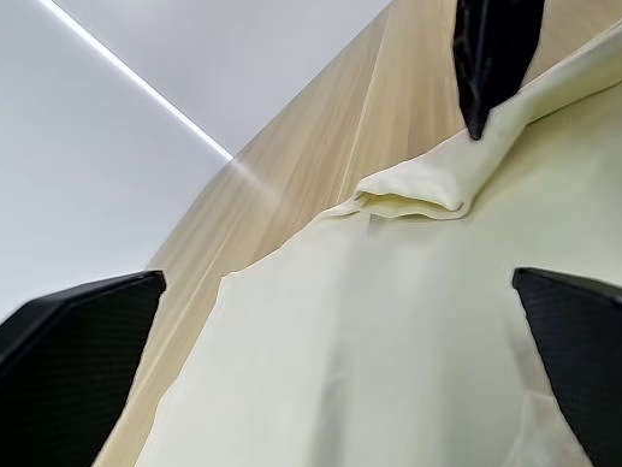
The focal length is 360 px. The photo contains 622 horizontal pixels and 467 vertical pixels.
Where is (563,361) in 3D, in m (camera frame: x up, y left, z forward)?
(-0.028, -0.055, 0.077)

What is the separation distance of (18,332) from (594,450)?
10.5 centimetres

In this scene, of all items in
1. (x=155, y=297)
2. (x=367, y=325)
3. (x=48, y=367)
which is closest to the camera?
(x=48, y=367)

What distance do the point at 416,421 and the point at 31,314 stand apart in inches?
5.42

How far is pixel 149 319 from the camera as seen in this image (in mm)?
91

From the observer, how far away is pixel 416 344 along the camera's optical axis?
6.67 inches

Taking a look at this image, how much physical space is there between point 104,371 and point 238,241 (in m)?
0.437

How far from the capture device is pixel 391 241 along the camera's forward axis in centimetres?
23.4

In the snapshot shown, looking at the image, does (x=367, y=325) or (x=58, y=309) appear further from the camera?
(x=367, y=325)

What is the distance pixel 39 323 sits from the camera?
0.062 metres

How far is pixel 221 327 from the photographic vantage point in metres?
0.353

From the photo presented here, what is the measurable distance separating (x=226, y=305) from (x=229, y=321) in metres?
0.031

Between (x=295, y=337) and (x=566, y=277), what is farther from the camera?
(x=295, y=337)

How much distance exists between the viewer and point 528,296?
92mm

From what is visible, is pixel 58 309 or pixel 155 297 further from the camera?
pixel 155 297

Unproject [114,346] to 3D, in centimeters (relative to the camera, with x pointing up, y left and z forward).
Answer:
(-2.3, 4.1, 7.8)

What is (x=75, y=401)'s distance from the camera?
0.067 metres

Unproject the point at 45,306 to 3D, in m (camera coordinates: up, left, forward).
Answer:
(-0.013, 0.046, 0.065)

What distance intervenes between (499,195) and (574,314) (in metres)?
0.130

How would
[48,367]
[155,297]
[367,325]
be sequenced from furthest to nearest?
[367,325] → [155,297] → [48,367]

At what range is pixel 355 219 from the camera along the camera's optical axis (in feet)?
0.942

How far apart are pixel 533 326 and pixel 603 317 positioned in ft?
0.086

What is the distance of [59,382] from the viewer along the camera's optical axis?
0.063 metres
